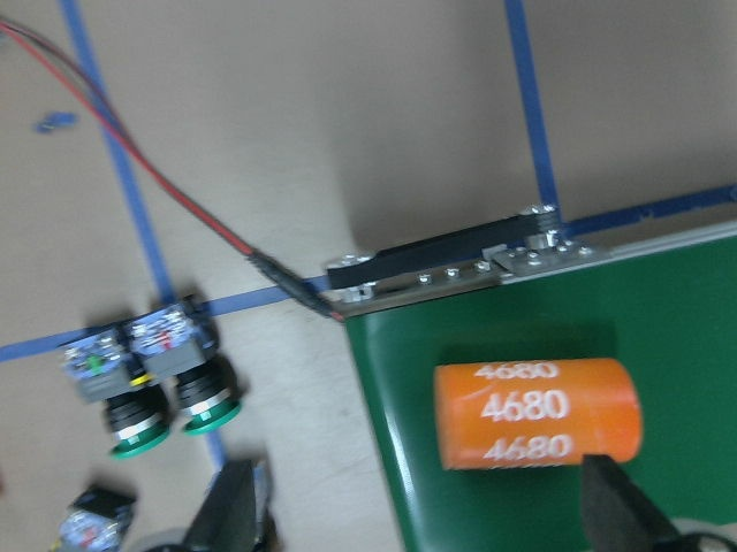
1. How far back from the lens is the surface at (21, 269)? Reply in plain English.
From the viewpoint of this photo, the surface at (21, 269) is 33.1 cm away.
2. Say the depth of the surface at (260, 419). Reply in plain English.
Seen from the camera, the surface at (260, 419) lies at a depth of 34.9 cm.
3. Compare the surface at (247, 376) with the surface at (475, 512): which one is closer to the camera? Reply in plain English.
The surface at (247, 376) and the surface at (475, 512) differ in depth, and the closer of them is the surface at (475, 512).
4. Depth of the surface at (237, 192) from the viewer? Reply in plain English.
The distance from the camera to the surface at (237, 192) comes out to 31.8 cm.
